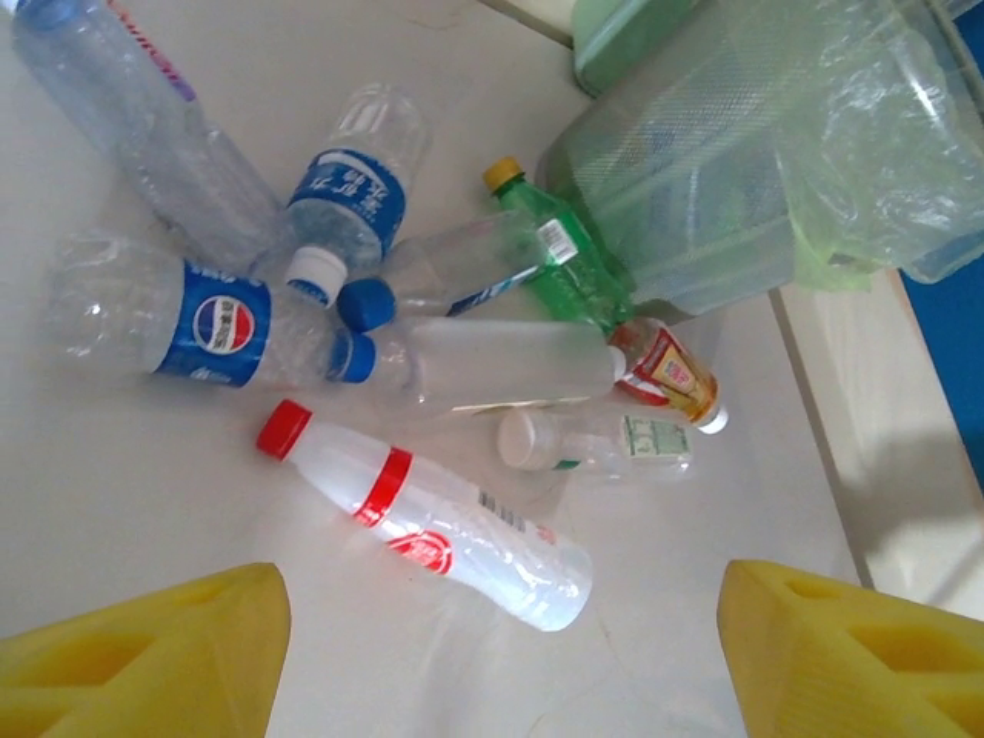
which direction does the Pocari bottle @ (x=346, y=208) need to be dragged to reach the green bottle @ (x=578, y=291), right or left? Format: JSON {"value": "right"}
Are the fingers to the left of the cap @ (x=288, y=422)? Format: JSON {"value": false}
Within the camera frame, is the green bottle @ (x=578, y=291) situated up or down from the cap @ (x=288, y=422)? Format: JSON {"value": "up"}
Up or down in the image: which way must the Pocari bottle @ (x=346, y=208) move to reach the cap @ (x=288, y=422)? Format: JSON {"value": "down"}
